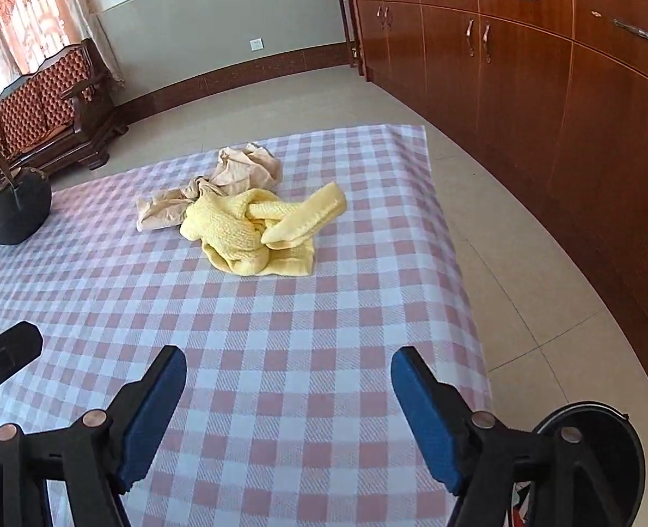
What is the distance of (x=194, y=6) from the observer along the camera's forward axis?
1696 mm

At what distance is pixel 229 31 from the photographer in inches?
75.38

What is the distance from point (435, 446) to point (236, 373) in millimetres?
145

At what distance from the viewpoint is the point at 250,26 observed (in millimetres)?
1923

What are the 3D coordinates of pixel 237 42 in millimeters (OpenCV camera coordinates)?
(-584, -1615, 1989)

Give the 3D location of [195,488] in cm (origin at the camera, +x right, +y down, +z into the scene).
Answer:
(-6.6, 12.3, 14.2)

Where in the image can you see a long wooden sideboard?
(556, 78)

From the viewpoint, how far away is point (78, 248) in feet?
1.047

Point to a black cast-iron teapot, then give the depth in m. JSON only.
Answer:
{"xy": [13, 207], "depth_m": 0.320}

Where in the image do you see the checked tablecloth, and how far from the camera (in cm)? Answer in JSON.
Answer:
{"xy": [283, 322], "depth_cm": 21.4}

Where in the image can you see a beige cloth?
[208, 183]

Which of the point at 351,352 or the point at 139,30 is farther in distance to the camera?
the point at 139,30

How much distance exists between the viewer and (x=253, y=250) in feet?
0.761

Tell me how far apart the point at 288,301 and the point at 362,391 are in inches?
3.23

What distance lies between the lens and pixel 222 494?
0.140 meters

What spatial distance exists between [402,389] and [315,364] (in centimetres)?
9.4

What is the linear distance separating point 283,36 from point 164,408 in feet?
8.548

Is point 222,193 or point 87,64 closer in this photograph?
point 222,193

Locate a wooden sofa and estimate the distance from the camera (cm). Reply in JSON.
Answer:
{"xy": [44, 115], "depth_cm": 167.1}

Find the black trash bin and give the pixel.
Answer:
(605, 452)

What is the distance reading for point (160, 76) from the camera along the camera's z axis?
79.17 inches

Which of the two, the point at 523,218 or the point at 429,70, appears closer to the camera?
the point at 523,218

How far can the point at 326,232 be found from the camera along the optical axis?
0.882 ft
